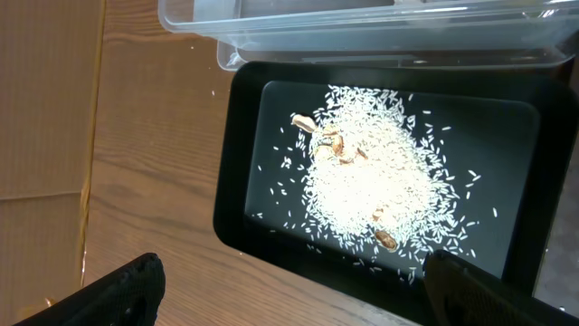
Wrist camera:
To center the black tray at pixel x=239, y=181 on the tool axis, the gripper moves 5.7 centimetres left and 9.0 centimetres down.
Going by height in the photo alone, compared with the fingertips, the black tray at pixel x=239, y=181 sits higher.
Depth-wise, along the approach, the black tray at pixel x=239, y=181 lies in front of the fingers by 21.4 centimetres.
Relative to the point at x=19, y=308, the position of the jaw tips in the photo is higher.
